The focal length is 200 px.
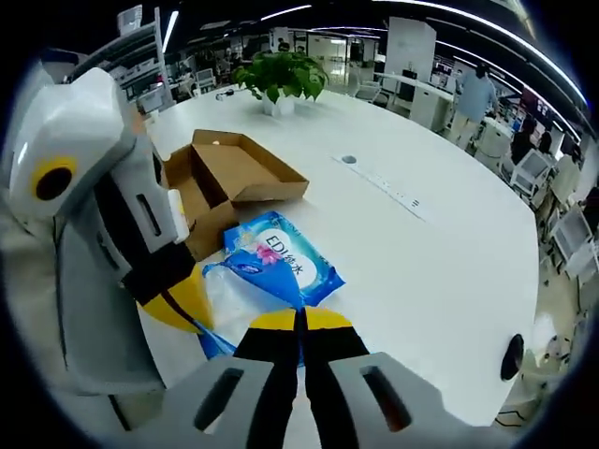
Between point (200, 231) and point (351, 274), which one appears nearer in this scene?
point (200, 231)

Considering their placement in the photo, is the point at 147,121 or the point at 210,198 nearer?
the point at 210,198

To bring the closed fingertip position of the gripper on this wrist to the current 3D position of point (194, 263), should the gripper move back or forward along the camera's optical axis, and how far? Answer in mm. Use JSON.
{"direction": "back", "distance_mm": 18}

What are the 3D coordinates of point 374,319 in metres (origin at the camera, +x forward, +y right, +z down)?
(0.248, 0.108, 0.144)

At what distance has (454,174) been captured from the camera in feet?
1.590

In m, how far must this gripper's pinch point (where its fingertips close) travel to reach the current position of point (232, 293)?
0.060

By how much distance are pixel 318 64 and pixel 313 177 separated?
0.519 metres

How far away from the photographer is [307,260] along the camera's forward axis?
276mm

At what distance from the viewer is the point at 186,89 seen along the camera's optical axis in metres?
3.743

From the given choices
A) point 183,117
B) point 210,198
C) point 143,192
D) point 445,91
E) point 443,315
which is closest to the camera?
point 143,192

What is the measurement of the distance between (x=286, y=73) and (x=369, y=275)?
69.7 cm

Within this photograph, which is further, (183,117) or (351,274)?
(183,117)

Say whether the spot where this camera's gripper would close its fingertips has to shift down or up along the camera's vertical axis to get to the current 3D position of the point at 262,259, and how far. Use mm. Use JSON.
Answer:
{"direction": "up", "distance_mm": 26}

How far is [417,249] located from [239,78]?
0.817 metres

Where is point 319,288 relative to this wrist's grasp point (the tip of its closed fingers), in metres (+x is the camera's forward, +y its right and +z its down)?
(0.120, 0.014, 0.034)

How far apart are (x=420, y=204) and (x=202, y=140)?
56.8 cm

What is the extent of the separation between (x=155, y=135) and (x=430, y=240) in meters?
1.245

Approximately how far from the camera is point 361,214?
378mm

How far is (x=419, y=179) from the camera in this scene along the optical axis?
458mm

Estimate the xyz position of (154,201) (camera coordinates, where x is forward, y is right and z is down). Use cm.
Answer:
(8.8, -8.1, -1.1)

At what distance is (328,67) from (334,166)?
599.6cm

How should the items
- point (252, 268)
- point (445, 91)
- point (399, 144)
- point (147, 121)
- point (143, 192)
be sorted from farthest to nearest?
1. point (445, 91)
2. point (147, 121)
3. point (399, 144)
4. point (252, 268)
5. point (143, 192)

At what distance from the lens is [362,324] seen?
0.245 m

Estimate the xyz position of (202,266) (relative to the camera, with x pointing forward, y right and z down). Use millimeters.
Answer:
(306, -170, 79)

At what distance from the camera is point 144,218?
8.7 centimetres

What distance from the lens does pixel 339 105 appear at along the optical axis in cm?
84.6

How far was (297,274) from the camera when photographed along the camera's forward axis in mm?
260
